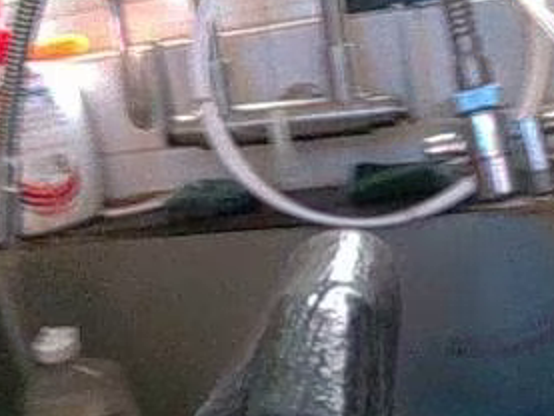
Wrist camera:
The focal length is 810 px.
camera depth of the point at column 175, row 103	62.4 cm
the point at column 133, row 11 distance to camera	65.9 cm
Distance (the point at column 259, row 123, the point at column 133, row 11)	16.7 cm
distance camera to the point at column 347, row 205	55.7 cm
viewer distance to the point at column 249, row 131	57.2 cm
